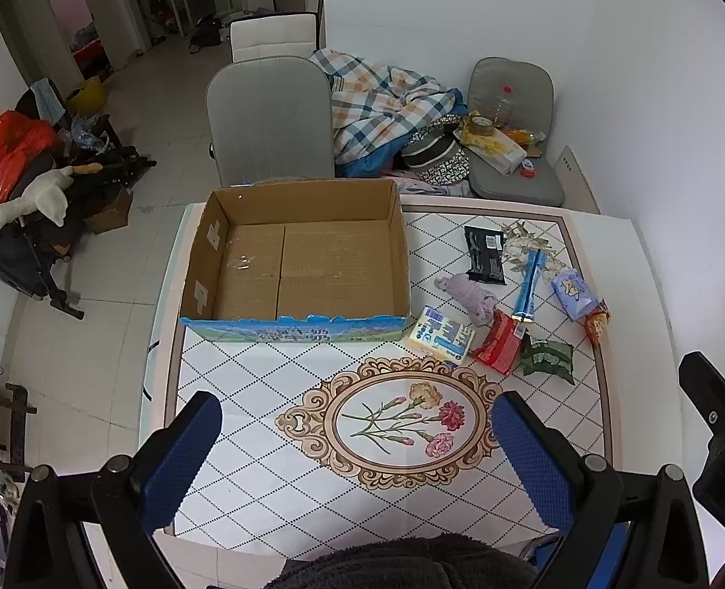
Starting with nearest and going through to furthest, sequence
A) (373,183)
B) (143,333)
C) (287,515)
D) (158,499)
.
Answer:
(158,499) → (287,515) → (373,183) → (143,333)

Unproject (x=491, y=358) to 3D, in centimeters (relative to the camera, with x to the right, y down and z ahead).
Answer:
(20.8, 10.2, 49.1)

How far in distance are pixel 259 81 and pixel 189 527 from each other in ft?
3.386

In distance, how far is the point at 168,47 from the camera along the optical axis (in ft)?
8.597

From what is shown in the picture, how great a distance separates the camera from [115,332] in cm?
122.0

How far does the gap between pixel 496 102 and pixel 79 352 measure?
218.9cm

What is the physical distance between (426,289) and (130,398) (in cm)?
131.7

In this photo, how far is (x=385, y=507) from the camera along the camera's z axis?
41.2 cm

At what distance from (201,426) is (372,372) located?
1.392ft

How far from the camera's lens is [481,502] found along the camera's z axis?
413mm

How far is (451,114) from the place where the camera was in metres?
1.026

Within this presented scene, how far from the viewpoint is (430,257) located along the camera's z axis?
590 millimetres

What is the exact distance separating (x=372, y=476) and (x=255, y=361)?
0.844ft

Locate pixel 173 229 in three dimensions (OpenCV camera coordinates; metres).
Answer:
(-0.969, -0.334, 1.460)

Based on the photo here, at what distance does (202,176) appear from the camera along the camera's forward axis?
1611mm

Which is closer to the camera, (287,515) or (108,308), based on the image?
(287,515)

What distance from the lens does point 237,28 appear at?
0.957m

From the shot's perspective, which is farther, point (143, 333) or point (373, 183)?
point (143, 333)

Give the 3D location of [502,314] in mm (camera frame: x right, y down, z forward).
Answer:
(235, 34, 517)

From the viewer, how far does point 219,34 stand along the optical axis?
2402 millimetres

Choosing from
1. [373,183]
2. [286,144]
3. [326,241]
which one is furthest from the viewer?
[286,144]

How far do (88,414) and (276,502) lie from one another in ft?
4.320
